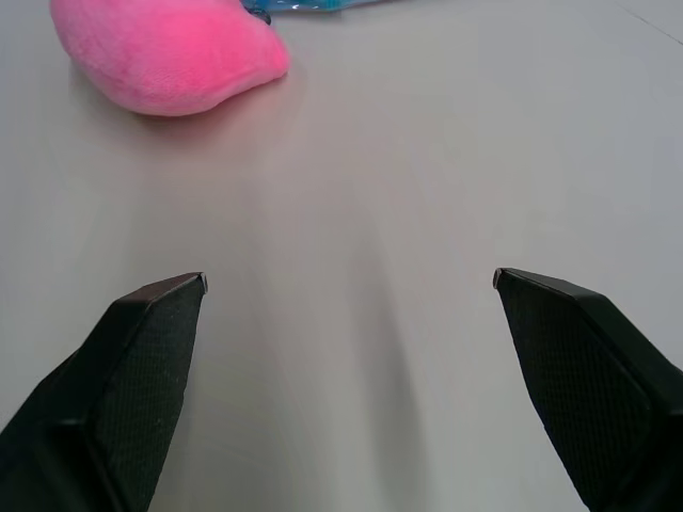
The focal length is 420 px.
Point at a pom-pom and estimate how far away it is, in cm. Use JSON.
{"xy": [160, 54], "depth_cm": 16.2}
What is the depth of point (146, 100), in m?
0.168
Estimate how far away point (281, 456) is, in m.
0.138
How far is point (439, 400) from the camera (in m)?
0.154
